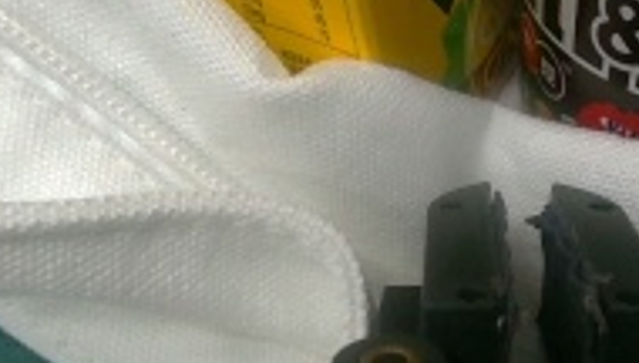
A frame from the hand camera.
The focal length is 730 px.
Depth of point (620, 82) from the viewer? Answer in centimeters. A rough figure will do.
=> About 10cm.
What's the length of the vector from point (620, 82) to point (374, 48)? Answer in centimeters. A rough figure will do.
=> Around 3cm.
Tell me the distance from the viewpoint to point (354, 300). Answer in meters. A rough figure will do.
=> About 0.08m.
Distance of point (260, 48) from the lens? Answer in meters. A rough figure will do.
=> Close to 0.11m.
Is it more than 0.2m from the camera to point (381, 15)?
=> no
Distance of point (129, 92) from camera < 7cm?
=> no
